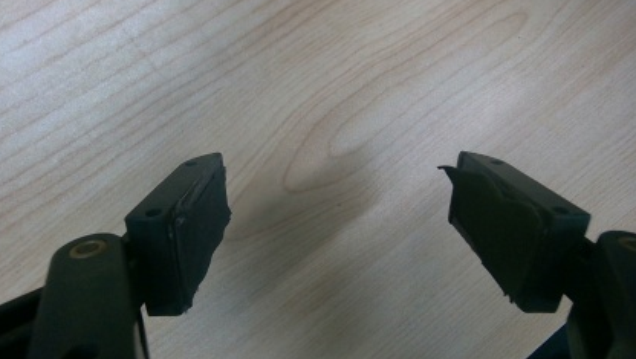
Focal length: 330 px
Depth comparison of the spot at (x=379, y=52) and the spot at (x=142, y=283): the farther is the spot at (x=379, y=52).
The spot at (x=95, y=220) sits 120 mm from the camera.
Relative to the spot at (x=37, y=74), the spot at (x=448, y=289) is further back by 28 mm.
